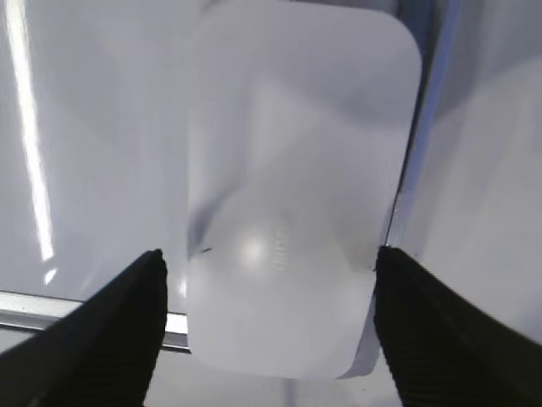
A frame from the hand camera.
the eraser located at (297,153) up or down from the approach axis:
up
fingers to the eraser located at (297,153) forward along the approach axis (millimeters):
12
